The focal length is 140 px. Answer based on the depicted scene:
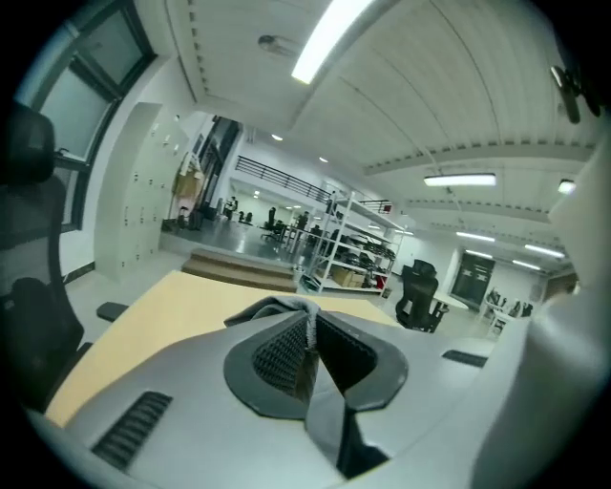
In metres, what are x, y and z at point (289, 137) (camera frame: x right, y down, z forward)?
(-0.342, -1.992, 2.316)

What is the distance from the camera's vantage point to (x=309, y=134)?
239.8 centimetres

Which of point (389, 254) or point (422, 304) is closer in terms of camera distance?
point (422, 304)

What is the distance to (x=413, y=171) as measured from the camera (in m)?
2.32

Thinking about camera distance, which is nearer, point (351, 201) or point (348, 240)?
point (351, 201)

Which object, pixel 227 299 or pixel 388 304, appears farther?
pixel 388 304

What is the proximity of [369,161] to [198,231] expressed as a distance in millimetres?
4098

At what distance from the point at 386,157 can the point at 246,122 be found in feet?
8.68

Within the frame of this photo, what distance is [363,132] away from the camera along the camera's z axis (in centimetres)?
192.6

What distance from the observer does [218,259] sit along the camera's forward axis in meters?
2.03

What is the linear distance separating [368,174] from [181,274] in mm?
3549

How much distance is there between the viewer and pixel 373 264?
3.05 meters

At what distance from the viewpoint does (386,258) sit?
3.14 meters

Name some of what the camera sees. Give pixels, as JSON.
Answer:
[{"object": "sleeve cloth", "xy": [277, 308]}]

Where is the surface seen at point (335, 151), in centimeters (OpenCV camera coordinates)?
(57.3, -193.3, 268.3)

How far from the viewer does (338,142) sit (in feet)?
8.03

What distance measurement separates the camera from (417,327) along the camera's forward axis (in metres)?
1.29

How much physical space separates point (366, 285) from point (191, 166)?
14.919 ft
